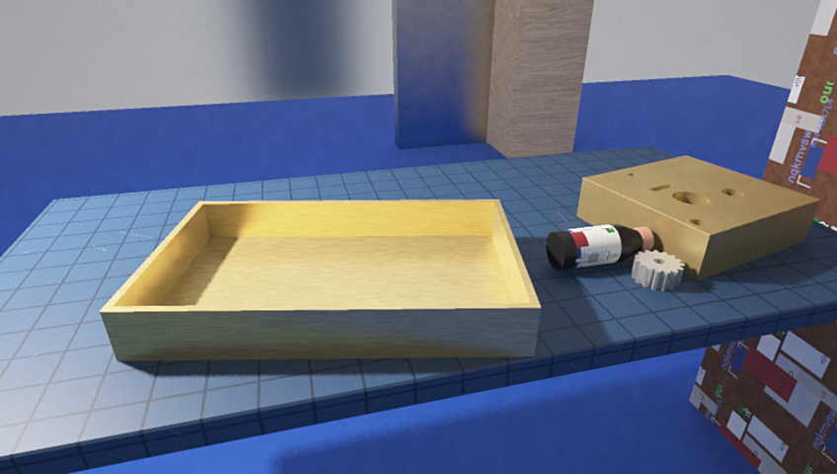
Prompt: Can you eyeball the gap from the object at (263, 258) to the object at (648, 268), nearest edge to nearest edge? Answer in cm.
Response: About 13.8 centimeters

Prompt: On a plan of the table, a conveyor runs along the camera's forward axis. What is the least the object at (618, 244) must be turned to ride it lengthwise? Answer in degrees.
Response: About 76 degrees

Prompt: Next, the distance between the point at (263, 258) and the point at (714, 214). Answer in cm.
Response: About 52.7 centimeters

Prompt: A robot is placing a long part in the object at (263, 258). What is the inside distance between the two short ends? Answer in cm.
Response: About 35.9 centimeters

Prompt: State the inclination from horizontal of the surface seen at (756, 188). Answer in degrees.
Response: About 0 degrees

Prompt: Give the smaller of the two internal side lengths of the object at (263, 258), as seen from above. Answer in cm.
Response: About 21.6 centimeters

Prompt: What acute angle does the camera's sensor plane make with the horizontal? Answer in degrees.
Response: About 62 degrees

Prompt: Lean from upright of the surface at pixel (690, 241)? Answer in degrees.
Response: About 0 degrees

